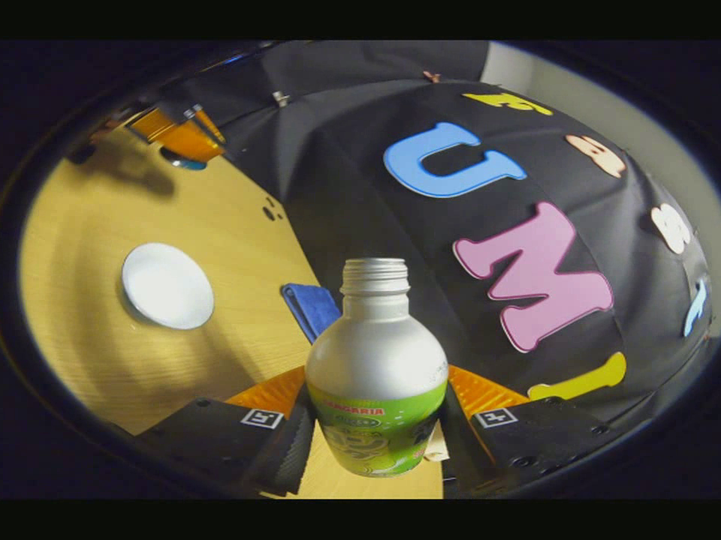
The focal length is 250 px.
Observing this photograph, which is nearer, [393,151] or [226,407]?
[226,407]

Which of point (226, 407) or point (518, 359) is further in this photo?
point (518, 359)

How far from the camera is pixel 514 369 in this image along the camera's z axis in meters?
0.40

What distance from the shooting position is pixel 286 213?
62.6cm

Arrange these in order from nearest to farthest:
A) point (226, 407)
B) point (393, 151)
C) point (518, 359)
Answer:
point (226, 407) < point (518, 359) < point (393, 151)

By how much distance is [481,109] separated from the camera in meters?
0.44

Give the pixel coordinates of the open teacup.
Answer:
(168,286)

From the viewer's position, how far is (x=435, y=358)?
0.08 metres

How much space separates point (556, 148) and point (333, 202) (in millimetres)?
662

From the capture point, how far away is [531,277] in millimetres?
408

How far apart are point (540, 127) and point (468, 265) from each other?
1.764ft

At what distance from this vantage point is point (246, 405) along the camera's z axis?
0.08 meters

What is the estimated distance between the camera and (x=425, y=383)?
2.99 inches

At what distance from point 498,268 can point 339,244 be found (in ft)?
1.23

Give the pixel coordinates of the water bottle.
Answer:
[375,367]

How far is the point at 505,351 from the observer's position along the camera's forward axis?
0.41m

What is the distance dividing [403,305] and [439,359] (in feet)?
0.10

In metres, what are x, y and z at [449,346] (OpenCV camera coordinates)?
(0.191, 0.187, 0.466)

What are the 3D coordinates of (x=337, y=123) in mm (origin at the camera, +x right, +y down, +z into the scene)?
(-68, -435, 512)
